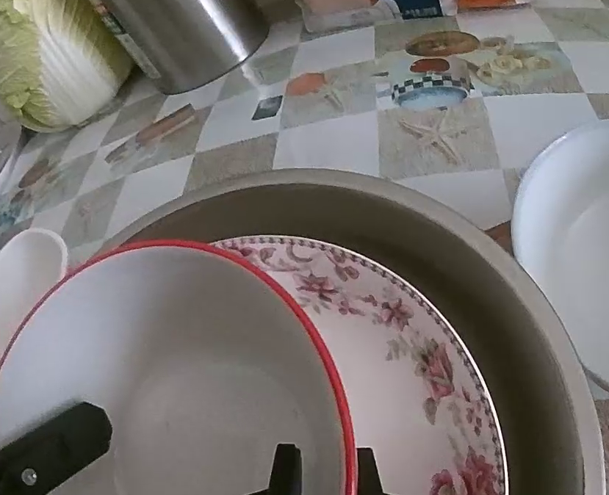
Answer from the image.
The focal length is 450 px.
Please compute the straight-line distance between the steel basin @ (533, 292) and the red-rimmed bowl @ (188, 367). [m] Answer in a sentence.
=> As the crow flies, the steel basin @ (533, 292) to the red-rimmed bowl @ (188, 367) is 0.117 m.
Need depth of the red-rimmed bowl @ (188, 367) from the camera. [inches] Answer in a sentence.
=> From where the picture was taken, the red-rimmed bowl @ (188, 367) is about 6.0 in away.
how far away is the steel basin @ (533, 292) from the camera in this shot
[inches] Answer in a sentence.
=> From the lens, the steel basin @ (533, 292) is about 4.8 in away.
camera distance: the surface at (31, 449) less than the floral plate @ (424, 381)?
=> yep
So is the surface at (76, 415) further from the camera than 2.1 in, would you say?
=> yep
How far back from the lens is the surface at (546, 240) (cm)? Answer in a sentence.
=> The surface at (546, 240) is at a depth of 14.6 cm.
